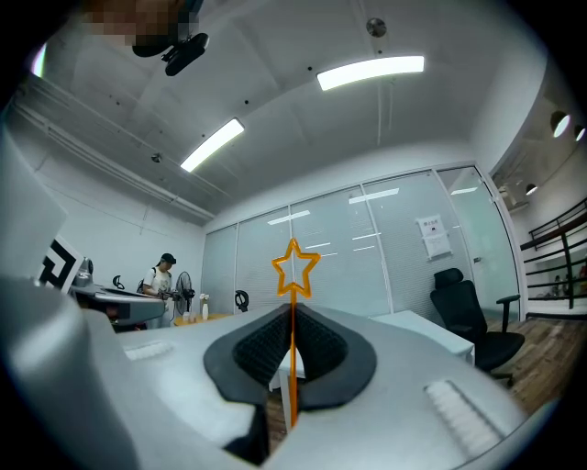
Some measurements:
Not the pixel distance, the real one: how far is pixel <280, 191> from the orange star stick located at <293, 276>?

1.47 metres

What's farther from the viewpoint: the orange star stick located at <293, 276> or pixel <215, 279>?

pixel <215, 279>

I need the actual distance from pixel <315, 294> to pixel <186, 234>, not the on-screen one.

3.06 metres

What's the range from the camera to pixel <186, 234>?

2.77 metres

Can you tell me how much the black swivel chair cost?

No, I can't tell the chair's price from what I see.

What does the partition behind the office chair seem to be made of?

It seems to be made of glass panels set in a frame.

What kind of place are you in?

I'm in an indoor room that looks like an office or workshop, with white walls and long ceiling lights.

